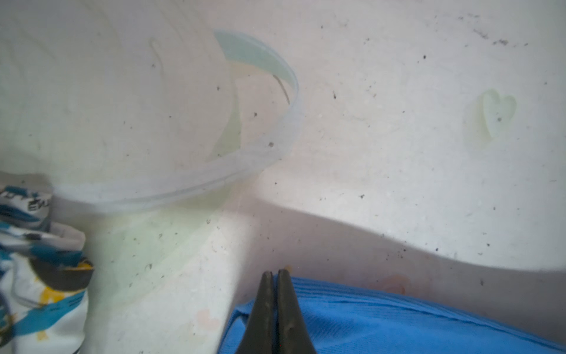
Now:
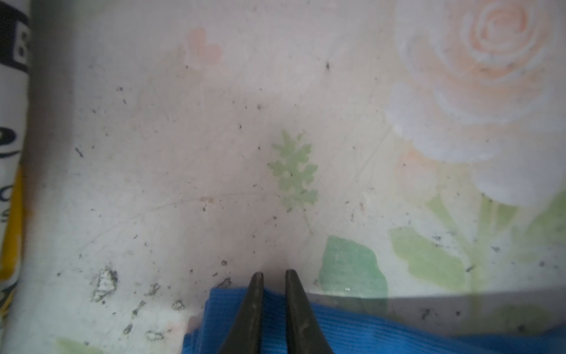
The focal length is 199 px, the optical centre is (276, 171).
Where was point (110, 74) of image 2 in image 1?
[134, 343]
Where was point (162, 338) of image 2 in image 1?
out of view
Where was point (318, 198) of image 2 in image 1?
out of view
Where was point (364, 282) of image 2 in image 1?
out of view
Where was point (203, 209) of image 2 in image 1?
out of view
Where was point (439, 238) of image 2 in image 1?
out of view
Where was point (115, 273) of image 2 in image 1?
out of view
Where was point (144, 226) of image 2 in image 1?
out of view
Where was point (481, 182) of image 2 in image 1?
out of view
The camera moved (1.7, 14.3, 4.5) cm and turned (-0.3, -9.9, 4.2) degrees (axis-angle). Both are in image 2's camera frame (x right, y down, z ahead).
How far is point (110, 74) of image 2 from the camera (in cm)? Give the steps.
Same point in image 1: (134, 343)
Lens distortion: small, but non-square pixels can throw off triangulation
Depth by eye: about 8.9 cm
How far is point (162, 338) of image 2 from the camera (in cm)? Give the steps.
Same point in image 1: out of view, so can't triangulate
Depth by eye: about 10.0 cm
